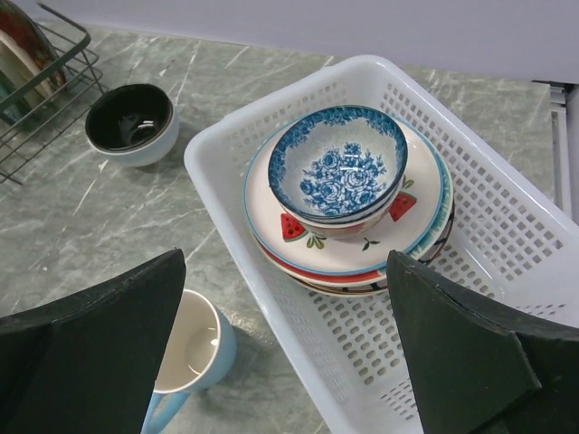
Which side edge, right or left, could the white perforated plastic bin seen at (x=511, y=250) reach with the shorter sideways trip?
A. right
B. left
A
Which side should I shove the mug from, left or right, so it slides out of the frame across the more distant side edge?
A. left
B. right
A
